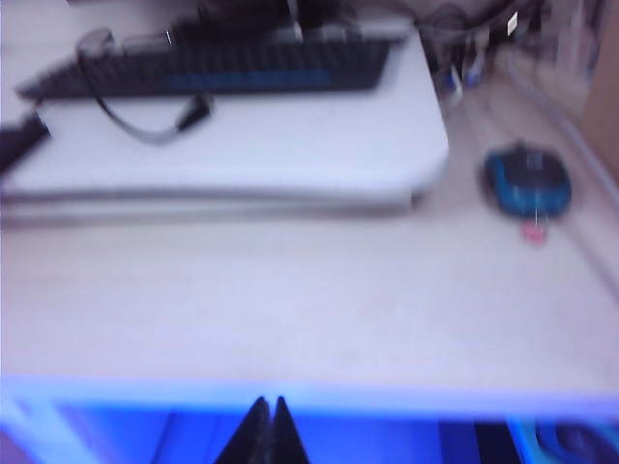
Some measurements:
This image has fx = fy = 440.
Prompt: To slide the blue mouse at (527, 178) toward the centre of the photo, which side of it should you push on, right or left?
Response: right

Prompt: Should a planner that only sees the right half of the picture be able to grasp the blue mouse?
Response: yes

